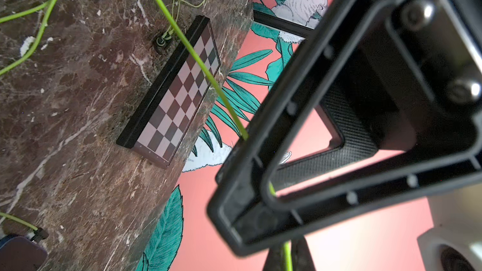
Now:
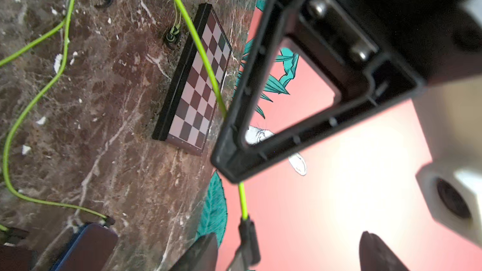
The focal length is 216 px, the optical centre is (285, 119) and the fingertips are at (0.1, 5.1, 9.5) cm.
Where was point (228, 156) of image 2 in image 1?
[238, 206]
